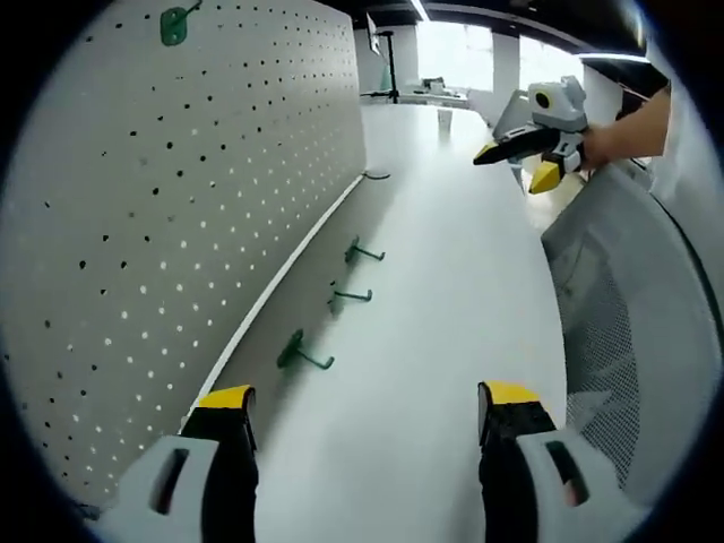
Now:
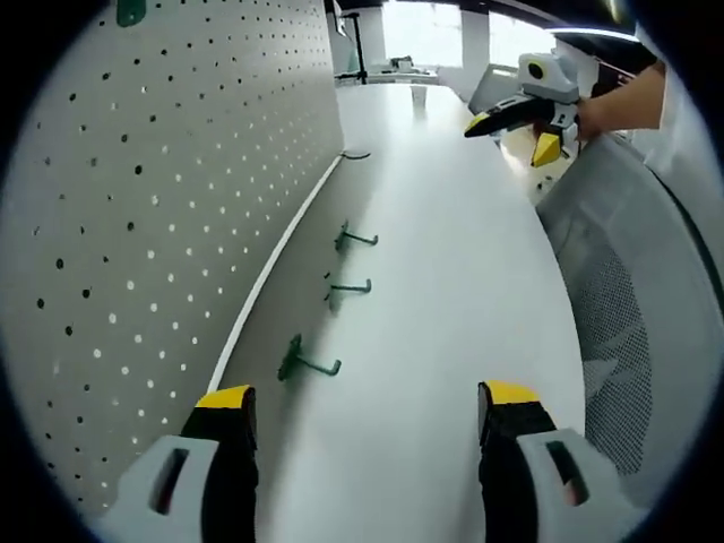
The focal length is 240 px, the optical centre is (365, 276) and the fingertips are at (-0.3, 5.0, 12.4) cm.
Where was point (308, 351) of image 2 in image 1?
[307, 346]
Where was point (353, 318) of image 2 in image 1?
[354, 322]
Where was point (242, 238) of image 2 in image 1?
[250, 255]
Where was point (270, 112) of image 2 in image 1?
[297, 131]
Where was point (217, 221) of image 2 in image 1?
[227, 239]
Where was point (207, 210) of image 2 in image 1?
[218, 229]
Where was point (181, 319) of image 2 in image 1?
[185, 324]
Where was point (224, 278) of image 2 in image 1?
[229, 292]
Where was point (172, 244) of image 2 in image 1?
[182, 258]
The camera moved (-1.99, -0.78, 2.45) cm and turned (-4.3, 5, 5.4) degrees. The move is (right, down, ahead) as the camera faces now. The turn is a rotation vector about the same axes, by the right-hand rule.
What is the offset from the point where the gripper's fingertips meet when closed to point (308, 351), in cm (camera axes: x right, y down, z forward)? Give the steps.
Match in image 1: (307, 346)
Lens distortion: small
With the camera's turn undone = (307, 346) rotated by (4.3, -5, -5.4) degrees = (292, 334)
Disparity in y = 334 - 351 = -17 px
Pixels from centre = 334 - 276 = 58 px
Depth = (focal length * move down - pixels from centre * move ahead) / disparity = (240 * (-0.78) - 58 * 2.45) / (-17) = (-187.2 - 142.1) / (-17) = -329.3 / (-17) = 19.4 cm
Right of the camera: about -4.8 cm
Down from the camera: about 6.4 cm
Offset = (right, down, depth) - fingertips = (-4.8, 6.4, 19.4) - (-0.3, 5.0, 12.4) = (-4.5, 1.4, 7.0) cm
Would the fingertips close on that exact spot? no
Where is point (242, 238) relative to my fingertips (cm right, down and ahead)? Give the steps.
Match in image 1: (250, 255)
Lens distortion: too large to triangulate
Depth by eye: about 21.3 cm
Right of the camera: about -12.1 cm
Down from the camera: about -3.8 cm
Offset = (right, down, depth) - fingertips = (-12.1, -3.8, 21.3) - (-0.3, 5.0, 12.4) = (-11.8, -8.8, 8.9) cm
Would the fingertips close on that exact spot? no
